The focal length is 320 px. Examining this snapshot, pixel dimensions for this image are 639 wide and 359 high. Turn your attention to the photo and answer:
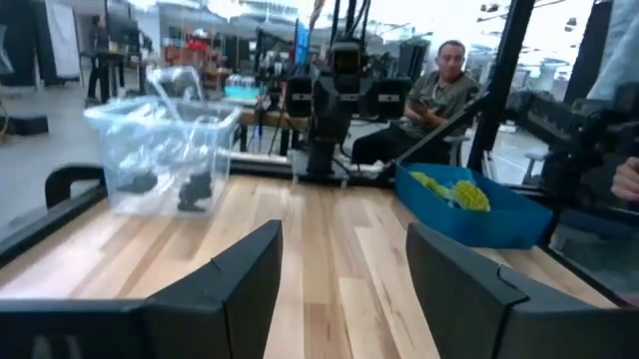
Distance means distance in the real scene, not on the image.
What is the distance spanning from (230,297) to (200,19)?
178.29 inches

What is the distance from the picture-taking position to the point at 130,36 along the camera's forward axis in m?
3.862

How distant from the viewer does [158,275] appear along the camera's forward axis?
33.8 cm

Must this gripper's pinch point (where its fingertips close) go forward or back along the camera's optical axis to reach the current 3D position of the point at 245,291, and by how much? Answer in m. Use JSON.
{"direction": "back", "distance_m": 0.044}

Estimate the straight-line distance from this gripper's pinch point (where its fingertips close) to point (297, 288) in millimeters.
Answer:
266

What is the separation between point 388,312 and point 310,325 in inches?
3.49

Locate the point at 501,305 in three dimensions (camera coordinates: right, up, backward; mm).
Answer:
(34, -23, -61)

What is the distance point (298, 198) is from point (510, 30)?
0.530 m

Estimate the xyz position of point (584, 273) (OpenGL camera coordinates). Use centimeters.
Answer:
(39.7, -13.8, -48.2)

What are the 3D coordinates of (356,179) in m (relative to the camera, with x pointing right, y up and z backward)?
(0.078, 0.007, -0.713)

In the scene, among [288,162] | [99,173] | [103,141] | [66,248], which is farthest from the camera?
[288,162]

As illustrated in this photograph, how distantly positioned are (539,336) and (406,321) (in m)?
0.306

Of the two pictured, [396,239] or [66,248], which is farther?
[396,239]

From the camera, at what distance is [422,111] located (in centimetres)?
200.2

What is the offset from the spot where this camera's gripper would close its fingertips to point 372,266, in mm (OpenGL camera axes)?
(56, -90, -307)

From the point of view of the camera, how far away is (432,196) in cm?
54.4

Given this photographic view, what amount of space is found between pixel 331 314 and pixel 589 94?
8.422ft

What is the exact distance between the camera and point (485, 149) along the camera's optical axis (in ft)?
2.429

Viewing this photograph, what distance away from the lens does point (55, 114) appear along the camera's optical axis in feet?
13.227

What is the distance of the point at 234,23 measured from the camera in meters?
3.895

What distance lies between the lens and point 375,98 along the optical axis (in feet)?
1.671

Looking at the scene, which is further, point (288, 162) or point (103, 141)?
point (288, 162)

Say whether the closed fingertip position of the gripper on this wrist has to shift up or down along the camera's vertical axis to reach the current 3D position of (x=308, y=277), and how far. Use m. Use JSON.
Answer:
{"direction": "down", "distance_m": 0.092}

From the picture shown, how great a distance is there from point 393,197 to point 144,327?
2.154 feet

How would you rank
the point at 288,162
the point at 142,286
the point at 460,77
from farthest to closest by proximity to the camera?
1. the point at 460,77
2. the point at 288,162
3. the point at 142,286

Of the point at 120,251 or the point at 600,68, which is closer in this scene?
the point at 120,251

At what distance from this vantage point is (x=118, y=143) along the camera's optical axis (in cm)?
43.9
